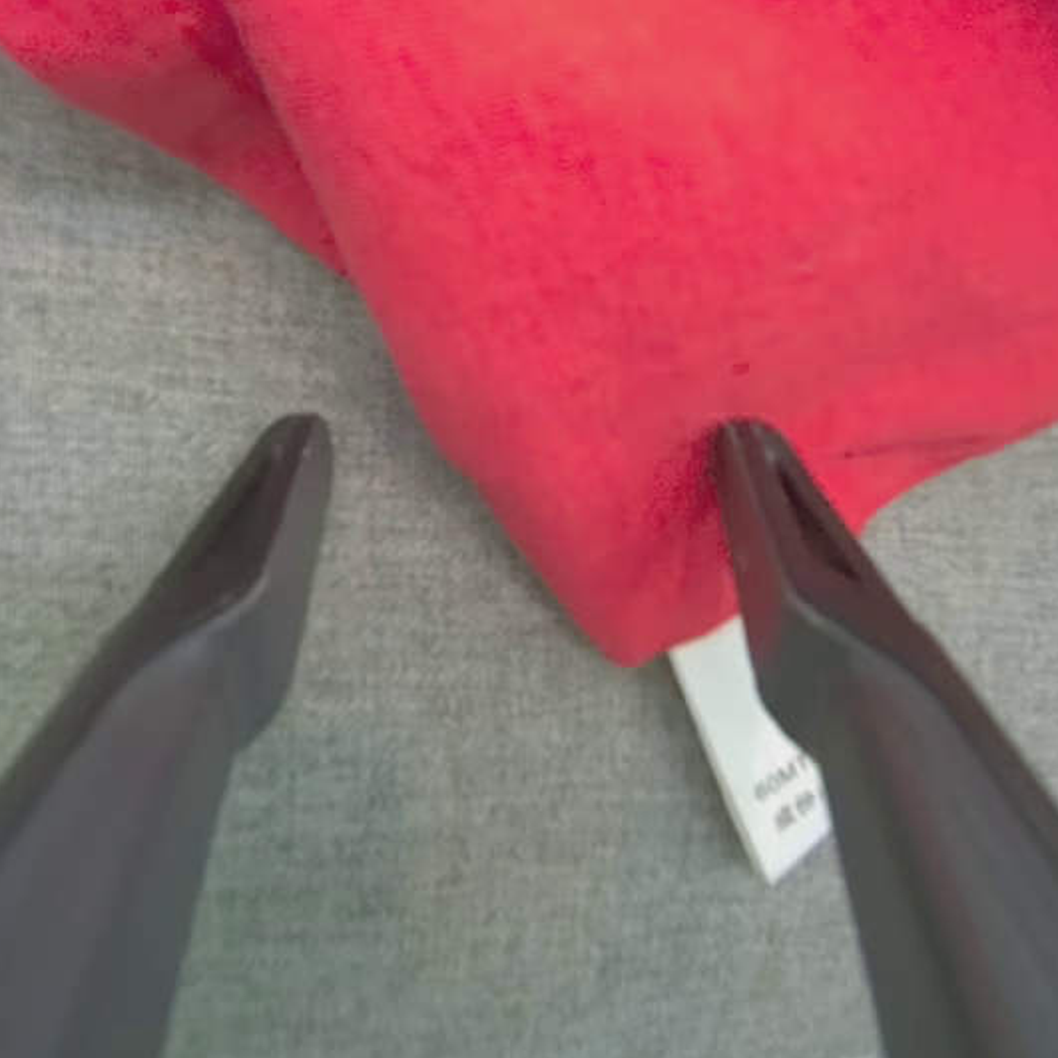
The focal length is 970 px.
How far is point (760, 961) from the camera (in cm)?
11.4
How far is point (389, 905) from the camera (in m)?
0.10
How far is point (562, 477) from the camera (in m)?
0.10
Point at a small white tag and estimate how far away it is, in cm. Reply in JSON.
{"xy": [764, 770], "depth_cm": 11.5}
